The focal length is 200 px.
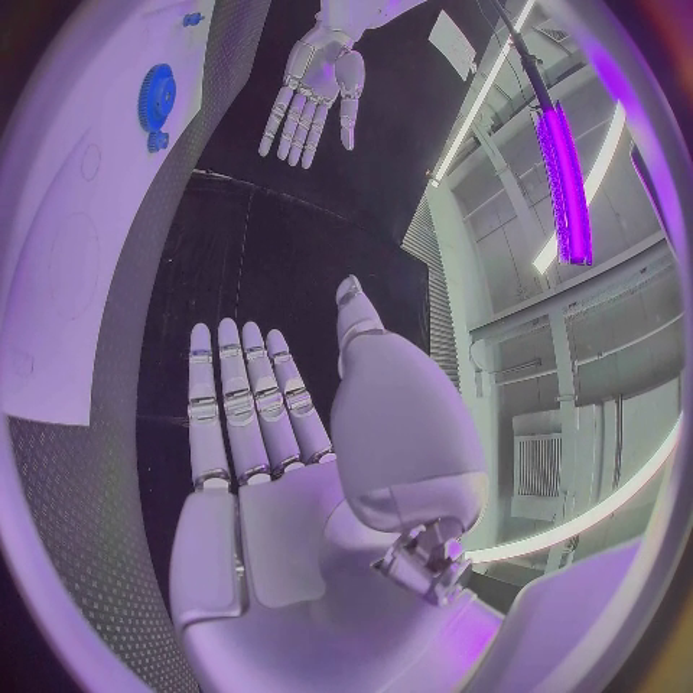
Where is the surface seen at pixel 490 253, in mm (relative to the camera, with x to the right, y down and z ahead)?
(2045, -1014, 2065)

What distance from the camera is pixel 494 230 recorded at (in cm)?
193.0

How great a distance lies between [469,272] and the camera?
197.0cm

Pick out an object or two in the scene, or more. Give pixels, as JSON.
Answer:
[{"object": "blue gear", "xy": [155, 98]}]

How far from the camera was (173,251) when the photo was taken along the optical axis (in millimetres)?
567

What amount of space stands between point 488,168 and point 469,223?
2.333 feet

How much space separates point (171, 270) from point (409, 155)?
1199 millimetres

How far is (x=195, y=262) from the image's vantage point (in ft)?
1.967

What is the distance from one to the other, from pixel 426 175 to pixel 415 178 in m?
0.078

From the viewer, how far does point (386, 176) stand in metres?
0.873

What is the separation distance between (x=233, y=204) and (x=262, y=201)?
13.2 centimetres

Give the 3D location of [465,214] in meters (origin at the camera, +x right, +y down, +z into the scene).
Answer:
(1.826, -1.535, 2.228)

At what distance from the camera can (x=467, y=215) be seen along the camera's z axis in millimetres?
2200

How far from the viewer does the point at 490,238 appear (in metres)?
2.020

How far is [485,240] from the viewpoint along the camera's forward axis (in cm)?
208.1
